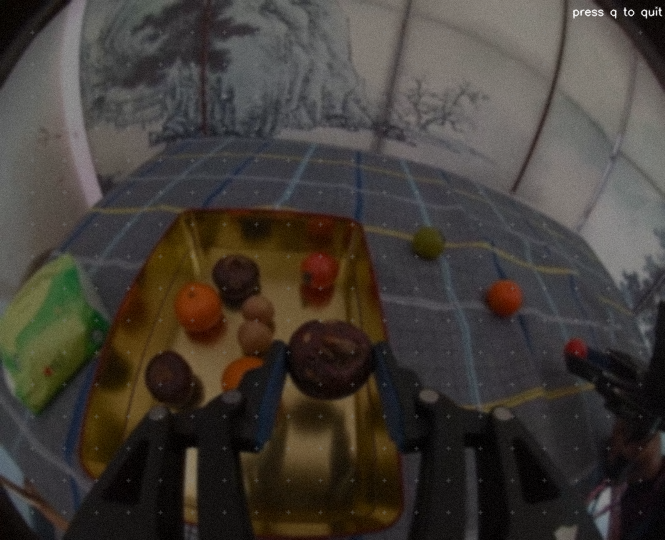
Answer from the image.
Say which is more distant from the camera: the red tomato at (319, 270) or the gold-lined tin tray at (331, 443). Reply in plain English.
Looks like the red tomato.
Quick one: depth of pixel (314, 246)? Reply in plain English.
0.256 m.
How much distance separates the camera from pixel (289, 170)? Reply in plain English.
I'd say 0.411 m.
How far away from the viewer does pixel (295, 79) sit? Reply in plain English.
Close to 0.494 m.
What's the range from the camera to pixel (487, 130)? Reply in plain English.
It's 0.556 m away.
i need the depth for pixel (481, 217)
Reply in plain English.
It's roughly 0.408 m from the lens.
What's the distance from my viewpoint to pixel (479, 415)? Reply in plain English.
It's about 0.065 m away.
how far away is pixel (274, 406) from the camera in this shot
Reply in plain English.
I'd say 0.080 m.
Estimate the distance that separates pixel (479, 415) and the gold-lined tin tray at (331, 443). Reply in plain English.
They're about 0.112 m apart.
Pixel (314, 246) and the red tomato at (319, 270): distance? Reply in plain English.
Around 0.049 m.
